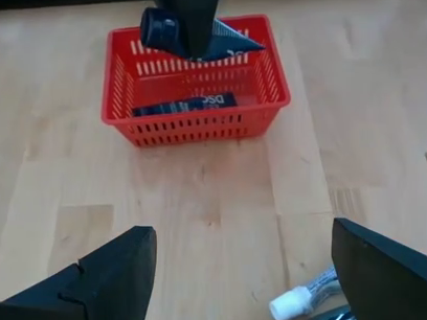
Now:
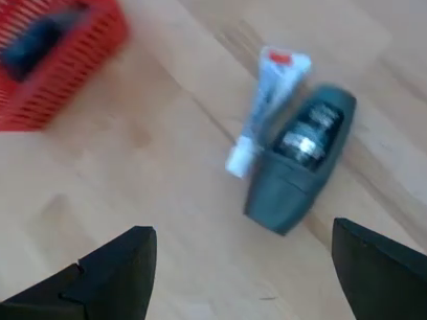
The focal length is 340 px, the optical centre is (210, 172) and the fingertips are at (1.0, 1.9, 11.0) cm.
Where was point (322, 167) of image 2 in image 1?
out of view
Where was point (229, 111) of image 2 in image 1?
[300, 255]
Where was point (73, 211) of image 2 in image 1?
[112, 228]
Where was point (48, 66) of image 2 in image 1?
[193, 113]
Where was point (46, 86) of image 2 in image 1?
[176, 124]
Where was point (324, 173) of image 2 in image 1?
out of view
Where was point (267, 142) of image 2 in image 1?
[317, 309]
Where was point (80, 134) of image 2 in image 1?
[166, 173]
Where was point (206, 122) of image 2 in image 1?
[275, 247]
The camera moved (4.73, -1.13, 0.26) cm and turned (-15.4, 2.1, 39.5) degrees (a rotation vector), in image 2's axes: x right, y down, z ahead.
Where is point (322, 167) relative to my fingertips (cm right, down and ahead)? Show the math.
Match in image 1: out of view, so can't triangulate
Depth by eye ≈ 21.4 cm
Right of the camera = (x - centre x) · depth / focal length = (322 - 210) · 21.4 / 340 = 7.0 cm
Down from the camera = (y - centre y) · depth / focal length = (167 - 172) · 21.4 / 340 = -0.3 cm
From the fingertips = (right, down, depth) - fingertips = (7.0, -0.3, 21.4) - (1.0, 1.9, 11.0) = (6.0, -2.2, 10.4) cm
Between the fingers? no
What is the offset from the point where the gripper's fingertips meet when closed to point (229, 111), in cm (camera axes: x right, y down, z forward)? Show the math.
Match in image 1: (300, 255)
Lens distortion: small
Without the rotation = (300, 255) rotated by (15.4, -2.1, -39.5) degrees = (289, 98)
Shift in x = 289 - 229 = 60 px
Pixels from centre = 289 - 210 = 79 px
Depth = (focal length · move right - pixels from centre · move ahead) / shift = (340 · 4.73 - 79 · 0.26) / 60 = (1608.2 - 20.54) / 60 = 1587.66 / 60 = 26.5 cm
Right of the camera = (x - centre x) · depth / focal length = (229 - 210) · 26.5 / 340 = 1.5 cm
Down from the camera = (y - centre y) · depth / focal length = (111 - 172) · 26.5 / 340 = -4.8 cm
From the fingertips = (right, down, depth) - fingertips = (1.5, -4.8, 26.5) - (1.0, 1.9, 11.0) = (0.5, -6.7, 15.5) cm
Between the fingers? no
